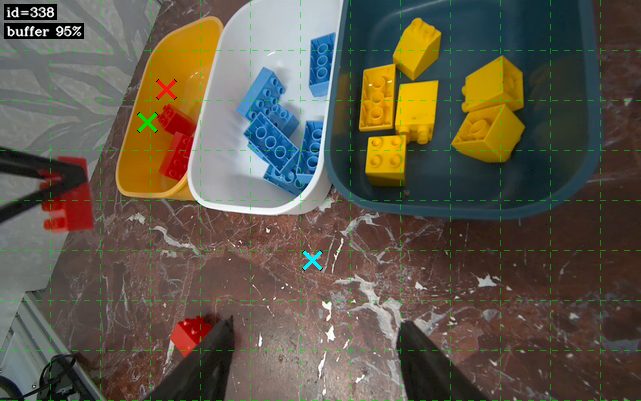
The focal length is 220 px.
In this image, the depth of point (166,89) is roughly 379mm.
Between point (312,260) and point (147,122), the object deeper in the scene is point (147,122).
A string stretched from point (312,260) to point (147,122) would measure 333mm.
